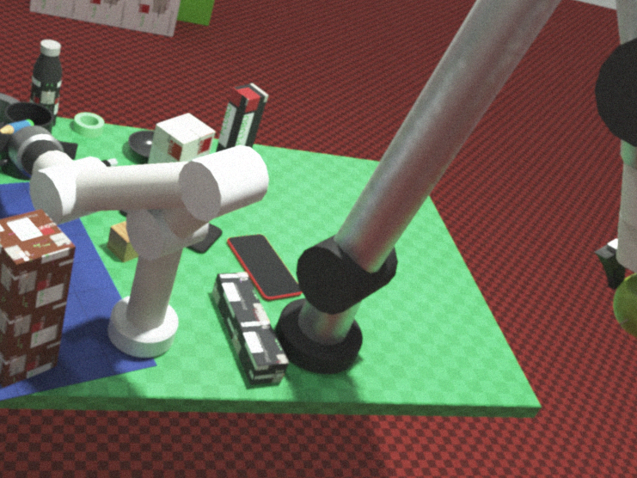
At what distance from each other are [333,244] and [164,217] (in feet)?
0.731

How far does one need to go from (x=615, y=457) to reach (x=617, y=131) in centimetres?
194.2

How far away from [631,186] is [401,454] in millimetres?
1531

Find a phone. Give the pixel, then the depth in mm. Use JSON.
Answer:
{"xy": [264, 267], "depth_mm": 1230}

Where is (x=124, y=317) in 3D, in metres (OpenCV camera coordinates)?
(-0.247, 0.100, 1.023)

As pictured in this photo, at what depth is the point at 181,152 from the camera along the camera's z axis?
1.243 meters

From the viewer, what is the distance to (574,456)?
2321 mm

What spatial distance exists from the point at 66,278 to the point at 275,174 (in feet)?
2.066

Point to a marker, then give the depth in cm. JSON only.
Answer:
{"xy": [15, 126], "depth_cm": 109.8}

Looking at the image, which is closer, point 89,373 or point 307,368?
point 89,373

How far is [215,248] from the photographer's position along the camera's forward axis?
124.3 centimetres

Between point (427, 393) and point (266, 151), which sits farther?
point (266, 151)

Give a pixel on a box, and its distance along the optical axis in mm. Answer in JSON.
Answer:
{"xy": [21, 295], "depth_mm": 852}

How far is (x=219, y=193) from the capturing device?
32.23 inches

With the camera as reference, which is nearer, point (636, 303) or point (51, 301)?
point (636, 303)

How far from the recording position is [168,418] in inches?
78.54

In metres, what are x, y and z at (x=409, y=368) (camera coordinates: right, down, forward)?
(0.131, 0.187, 1.165)

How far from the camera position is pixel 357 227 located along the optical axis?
3.228 ft

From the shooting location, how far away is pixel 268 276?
1217 mm

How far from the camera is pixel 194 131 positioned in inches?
49.88
